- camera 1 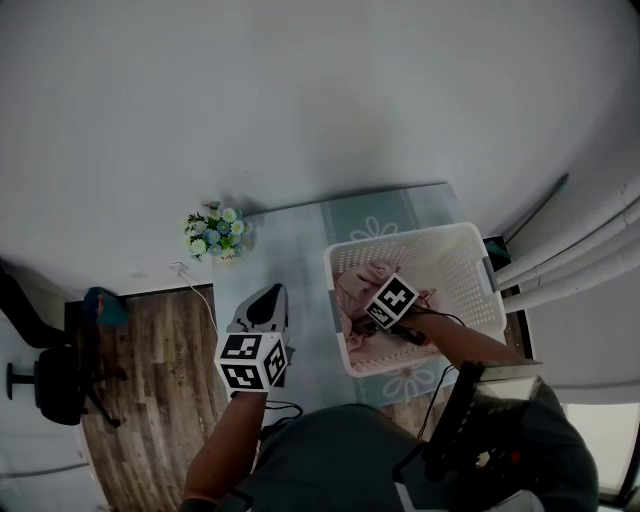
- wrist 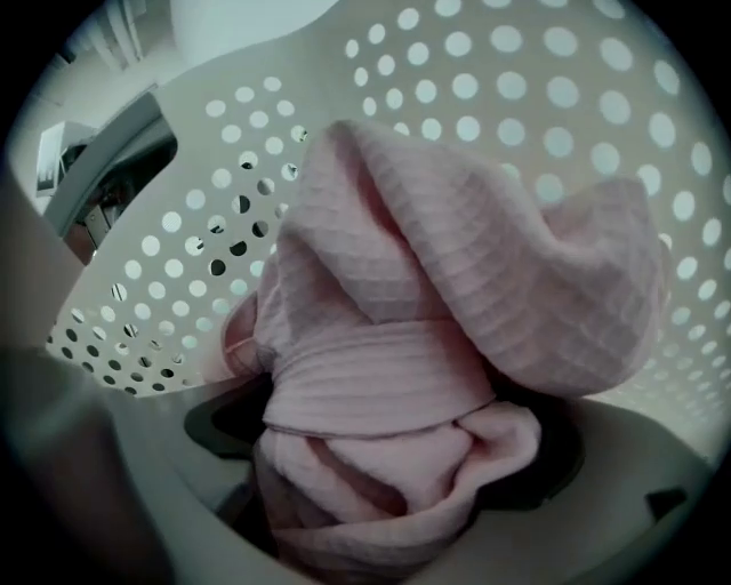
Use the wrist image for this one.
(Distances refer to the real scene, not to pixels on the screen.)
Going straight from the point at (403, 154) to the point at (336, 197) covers 37 mm.
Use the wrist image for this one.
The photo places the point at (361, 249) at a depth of 70 mm.
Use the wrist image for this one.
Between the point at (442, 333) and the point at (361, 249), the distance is 49 mm.
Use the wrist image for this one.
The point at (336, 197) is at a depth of 71 mm.
